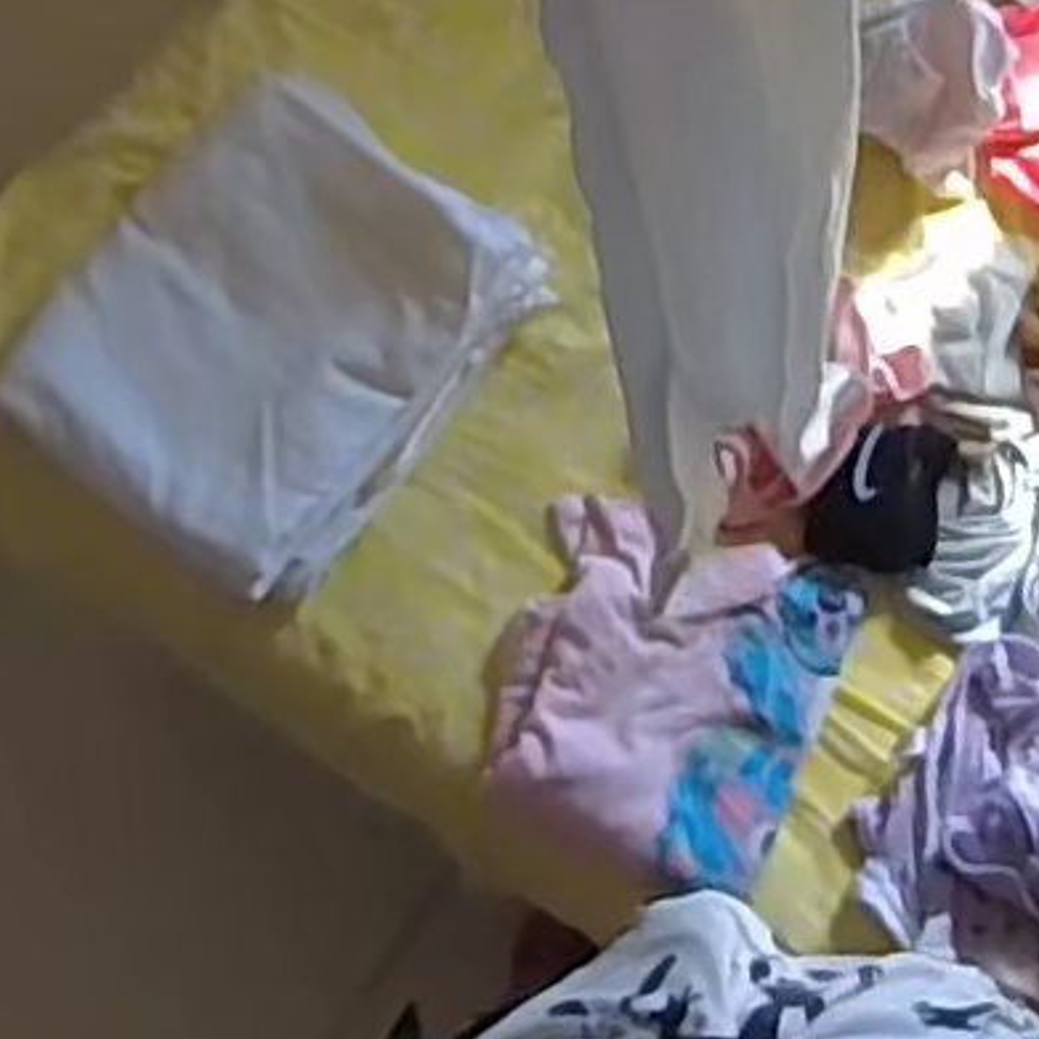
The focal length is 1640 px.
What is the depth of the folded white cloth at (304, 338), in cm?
99.8
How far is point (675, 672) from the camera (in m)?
0.910
